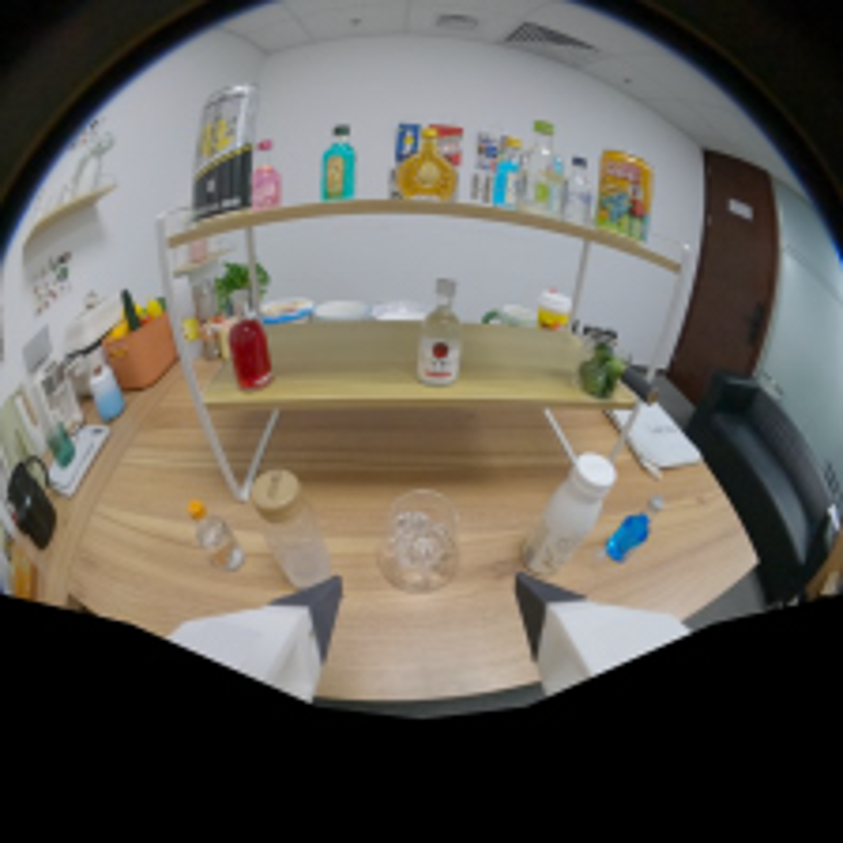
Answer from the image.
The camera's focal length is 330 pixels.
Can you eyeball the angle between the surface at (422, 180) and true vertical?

about 0°

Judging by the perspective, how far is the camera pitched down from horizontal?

about 38°

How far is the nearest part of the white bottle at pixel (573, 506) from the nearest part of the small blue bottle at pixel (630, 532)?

about 8 cm

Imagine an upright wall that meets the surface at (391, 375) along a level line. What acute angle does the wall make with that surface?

about 89°

